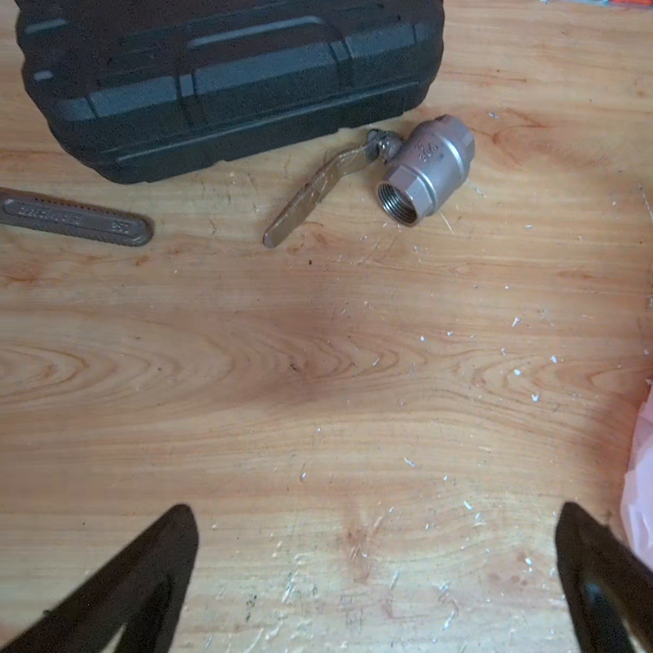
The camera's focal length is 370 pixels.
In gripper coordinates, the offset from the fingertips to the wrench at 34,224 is 213 millimeters left, 33 millimeters up and 170 millimeters forward.
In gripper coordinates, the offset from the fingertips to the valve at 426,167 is 35 millimeters right, 64 millimeters up and 176 millimeters forward.
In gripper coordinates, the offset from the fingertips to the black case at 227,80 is 79 millimeters left, 107 millimeters up and 176 millimeters forward.
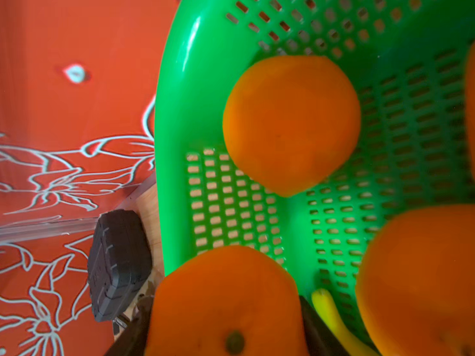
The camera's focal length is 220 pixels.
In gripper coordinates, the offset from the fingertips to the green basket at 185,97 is 27 millimeters left, 74 millimeters up and 80 millimeters forward.
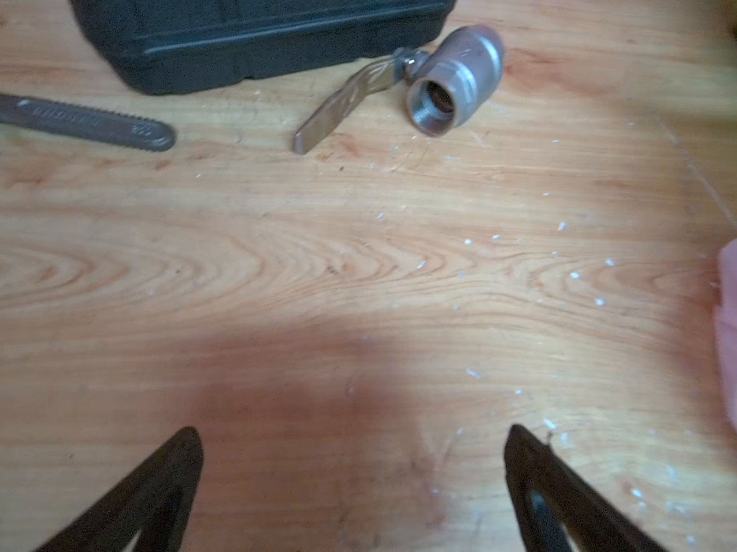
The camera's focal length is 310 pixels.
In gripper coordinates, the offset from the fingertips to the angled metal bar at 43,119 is 177 millimeters left, 79 millimeters up and 135 millimeters forward.
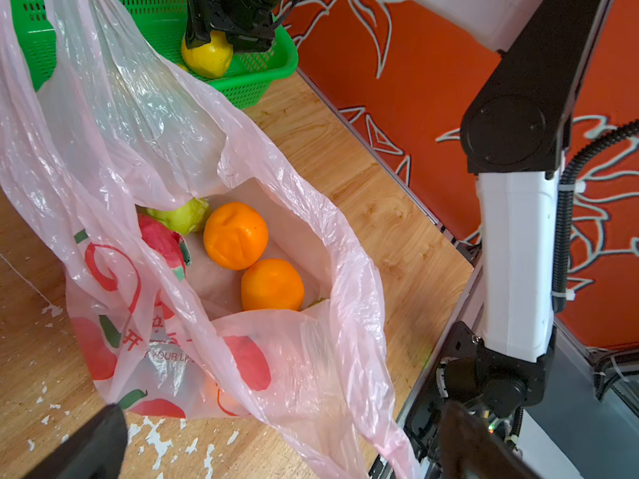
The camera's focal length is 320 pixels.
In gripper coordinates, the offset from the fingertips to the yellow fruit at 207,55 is 93 millimeters left, 102 millimeters up and 417 millimeters forward.
